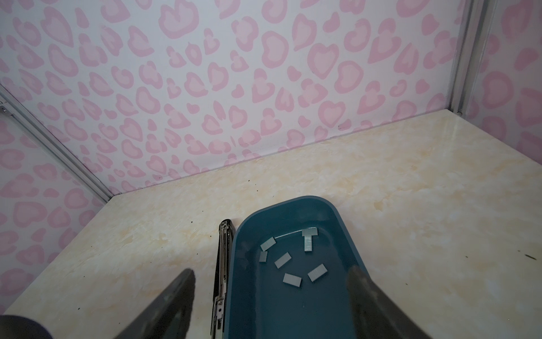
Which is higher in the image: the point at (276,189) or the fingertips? The point at (276,189)
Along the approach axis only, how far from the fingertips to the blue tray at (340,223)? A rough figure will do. 14 cm
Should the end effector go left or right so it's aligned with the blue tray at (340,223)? Right
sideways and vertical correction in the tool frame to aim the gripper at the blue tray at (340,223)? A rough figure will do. Right: 10 cm, down: 9 cm
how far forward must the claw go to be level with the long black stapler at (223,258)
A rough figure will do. 17 cm
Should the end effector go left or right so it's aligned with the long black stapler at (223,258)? Left
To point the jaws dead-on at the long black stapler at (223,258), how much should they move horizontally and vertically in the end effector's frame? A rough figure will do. Left: 8 cm, down: 18 cm
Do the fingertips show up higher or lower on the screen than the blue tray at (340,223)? Lower
